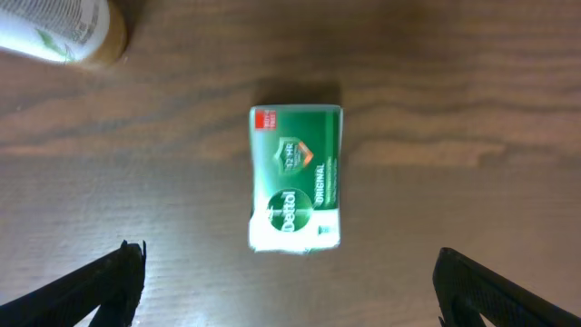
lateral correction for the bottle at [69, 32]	Left
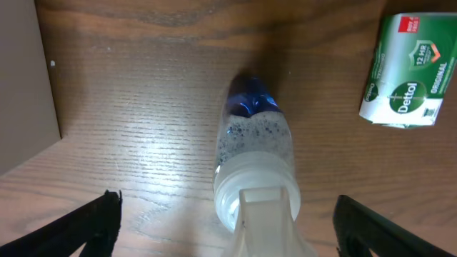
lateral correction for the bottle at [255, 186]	Right
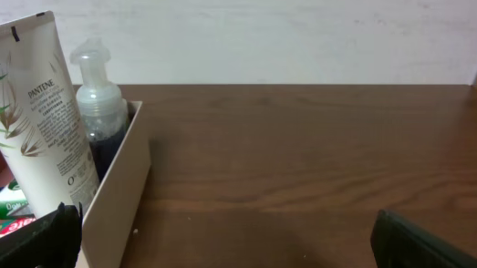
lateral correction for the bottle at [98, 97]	Left
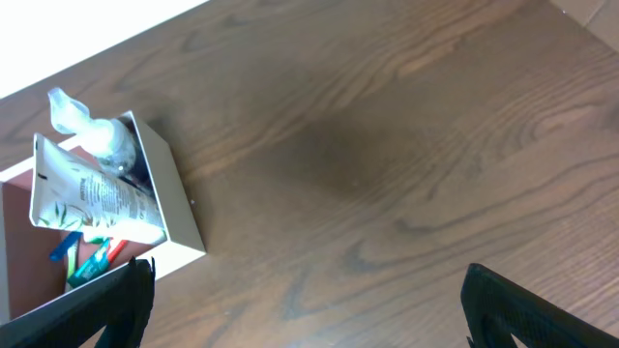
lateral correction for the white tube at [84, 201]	Left
